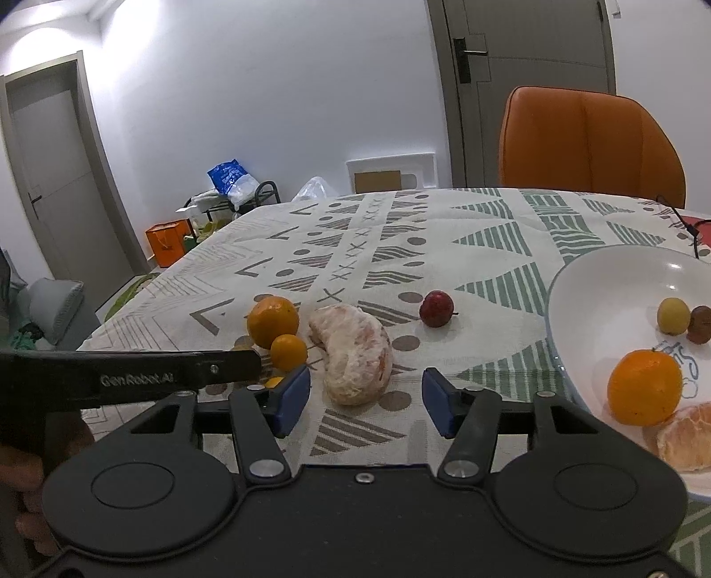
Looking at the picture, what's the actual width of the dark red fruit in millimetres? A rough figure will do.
Probably around 23 mm.

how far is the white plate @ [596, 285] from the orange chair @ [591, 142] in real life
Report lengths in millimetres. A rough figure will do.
601 mm or so.

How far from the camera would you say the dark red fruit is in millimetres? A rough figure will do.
222 mm.

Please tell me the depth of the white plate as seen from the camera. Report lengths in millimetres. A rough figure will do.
The white plate sits about 192 mm away.

